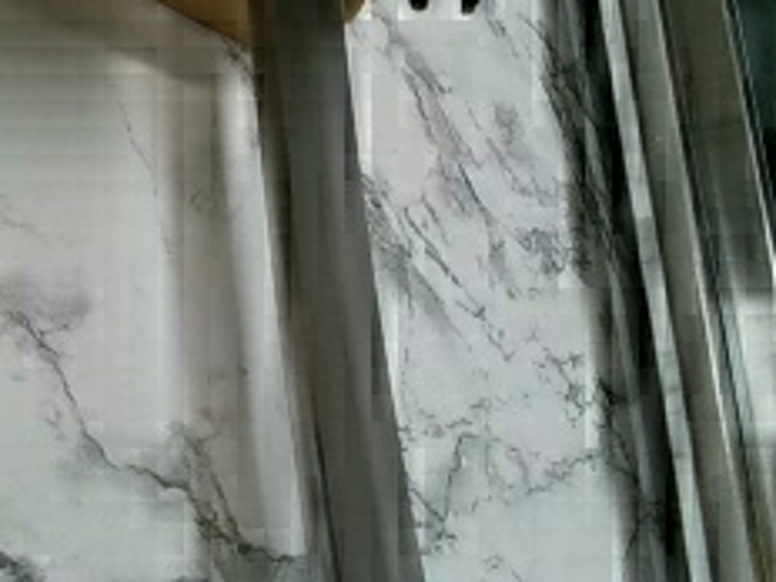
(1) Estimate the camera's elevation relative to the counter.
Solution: Approximately 132mm.
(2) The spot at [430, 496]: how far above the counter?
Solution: Approximately 0mm.
